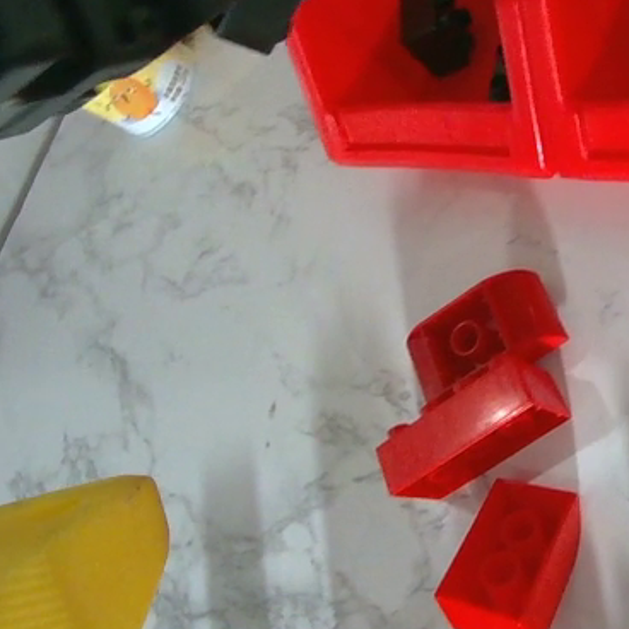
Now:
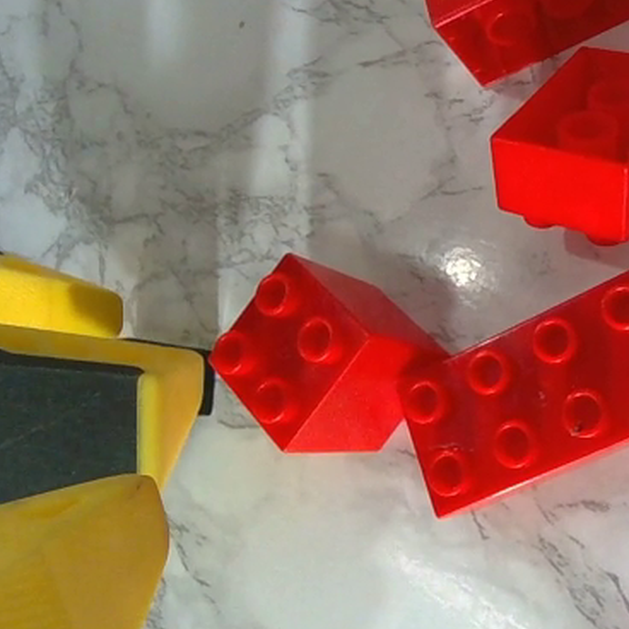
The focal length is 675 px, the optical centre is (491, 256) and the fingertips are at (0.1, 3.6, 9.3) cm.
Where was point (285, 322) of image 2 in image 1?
out of view
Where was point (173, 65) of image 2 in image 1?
[222, 478]
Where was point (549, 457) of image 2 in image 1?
out of view
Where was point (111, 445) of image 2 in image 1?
out of view
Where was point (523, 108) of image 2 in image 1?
[458, 555]
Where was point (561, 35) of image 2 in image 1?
[484, 463]
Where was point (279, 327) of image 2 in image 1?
out of view
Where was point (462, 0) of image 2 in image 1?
[408, 474]
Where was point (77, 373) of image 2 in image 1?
out of view
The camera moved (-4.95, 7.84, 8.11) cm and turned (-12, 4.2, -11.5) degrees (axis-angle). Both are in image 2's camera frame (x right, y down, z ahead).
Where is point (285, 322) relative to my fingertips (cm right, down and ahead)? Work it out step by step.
Same point in image 1: out of view, so can't triangulate
Depth ≈ 14.5 cm
Right of the camera = (x − centre x) × depth ÷ focal length = (285 − 491) × 14.5 ÷ 675 = -4.4 cm
Down from the camera = (y − centre y) × depth ÷ focal length = (322 − 256) × 14.5 ÷ 675 = 1.4 cm
Offset = (right, down, depth) − fingertips = (-4.4, 1.4, 14.5) − (0.1, 3.6, 9.3) = (-4.5, -2.2, 5.2) cm
Between the fingers? no
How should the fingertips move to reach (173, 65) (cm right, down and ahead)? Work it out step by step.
Same point in image 1: (222, 478)
Lens distortion: small
Without the rotation = (222, 478) rotated by (12, -4.2, 11.5) degrees = (149, 273)
Parallax in y = 273 − 65 = 208 px
Pixels from centre = 273 − 256 = 17 px
Depth = (focal length × move down − pixels from centre × move ahead) ÷ parallax = (675 × 7.84 − 17 × 8.11) ÷ 208 = (5292 − 137.87) ÷ 208 = 5154.13 ÷ 208 = 24.8 cm
Right of the camera = (x − centre x) × depth ÷ focal length = (173 − 491) × 24.8 ÷ 675 = -11.7 cm
Down from the camera = (y − centre y) × depth ÷ focal length = (65 − 256) × 24.8 ÷ 675 = -7.0 cm
Offset = (right, down, depth) − fingertips = (-11.7, -7.0, 24.8) − (0.1, 3.6, 9.3) = (-11.8, -10.6, 15.5) cm
Between the fingers? no
